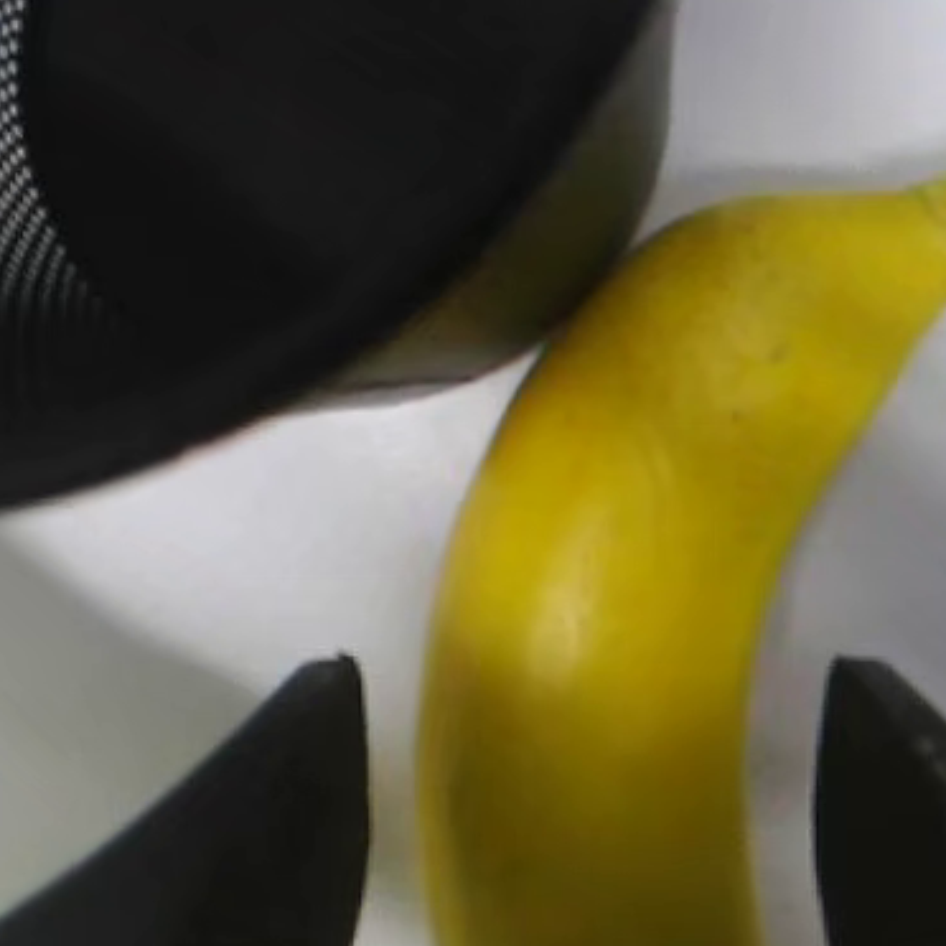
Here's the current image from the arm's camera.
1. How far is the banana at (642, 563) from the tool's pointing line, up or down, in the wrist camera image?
up 0.018 m
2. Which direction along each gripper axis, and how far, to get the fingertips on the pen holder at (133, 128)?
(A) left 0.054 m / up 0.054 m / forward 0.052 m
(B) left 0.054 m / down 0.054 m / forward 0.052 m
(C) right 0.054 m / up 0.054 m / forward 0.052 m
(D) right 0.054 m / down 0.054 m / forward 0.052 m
A
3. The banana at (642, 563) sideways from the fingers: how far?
right 0.005 m
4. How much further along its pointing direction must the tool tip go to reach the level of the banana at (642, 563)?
0.009 m
